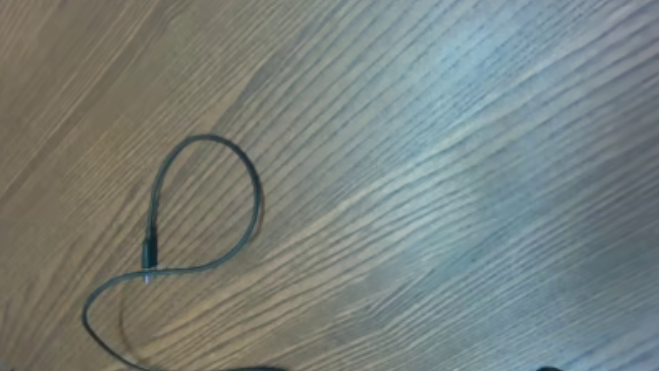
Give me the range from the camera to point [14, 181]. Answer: About 0.519 m.
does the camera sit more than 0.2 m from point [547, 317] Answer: yes
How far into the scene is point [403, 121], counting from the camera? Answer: Estimated at 0.379 m.
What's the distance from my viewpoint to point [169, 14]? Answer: That's 0.433 m.
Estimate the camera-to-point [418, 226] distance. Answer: The camera is 0.384 m from point [418, 226].
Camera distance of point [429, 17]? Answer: I'd say 0.365 m.
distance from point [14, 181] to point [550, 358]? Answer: Around 0.506 m.
